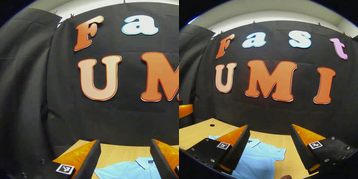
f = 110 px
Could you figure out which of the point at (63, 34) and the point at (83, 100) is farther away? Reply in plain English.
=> The more distant is the point at (63, 34).
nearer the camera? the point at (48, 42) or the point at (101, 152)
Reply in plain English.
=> That's the point at (101, 152).
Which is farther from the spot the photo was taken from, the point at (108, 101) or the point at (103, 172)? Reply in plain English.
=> The point at (108, 101) is deeper.
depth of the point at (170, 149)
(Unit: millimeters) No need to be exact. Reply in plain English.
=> 77 mm, roughly.
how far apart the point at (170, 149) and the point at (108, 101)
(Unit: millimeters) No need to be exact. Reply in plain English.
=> 591 mm or so.
